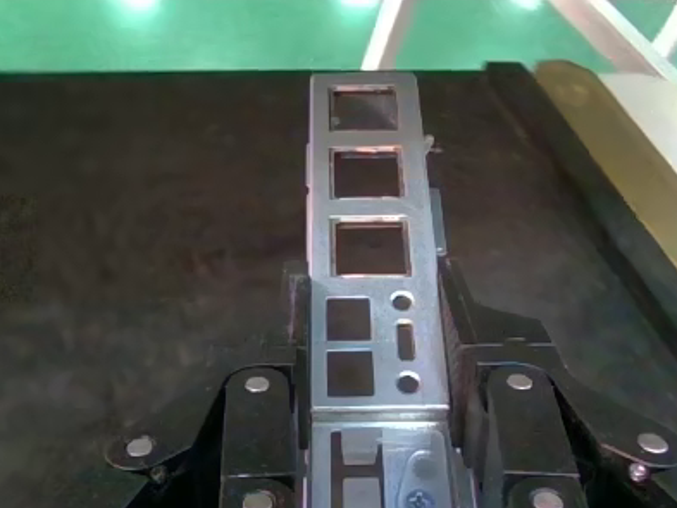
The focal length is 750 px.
[INFO] more remote of the point at (660, 472) and the point at (209, 102): the point at (209, 102)
[INFO] the point at (9, 183) depth value: 27.4 centimetres
[INFO] depth diff the point at (552, 231) - the point at (2, 489): 11.9 centimetres
[INFO] depth excess of the point at (507, 179) over the point at (109, 321): 9.1 centimetres
